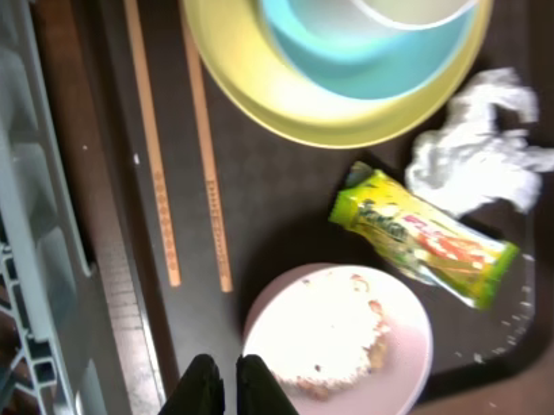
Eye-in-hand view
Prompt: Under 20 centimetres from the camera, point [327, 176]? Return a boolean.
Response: false

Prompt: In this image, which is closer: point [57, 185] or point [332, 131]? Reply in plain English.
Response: Point [57, 185] and point [332, 131] differ in depth, and the closer of them is point [57, 185].

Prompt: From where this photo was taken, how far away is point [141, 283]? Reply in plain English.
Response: In this image, the depth of point [141, 283] is roughly 27 centimetres.

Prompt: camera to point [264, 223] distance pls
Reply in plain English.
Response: The depth of point [264, 223] is 28 centimetres.

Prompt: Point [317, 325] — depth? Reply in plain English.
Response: From where the picture was taken, point [317, 325] is about 29 centimetres away.

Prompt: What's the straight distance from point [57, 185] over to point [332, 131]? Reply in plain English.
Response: The estimated distance from point [332, 131] to point [57, 185] is 16 centimetres.

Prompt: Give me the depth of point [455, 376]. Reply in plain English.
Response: Measured from the camera, point [455, 376] is 35 centimetres away.

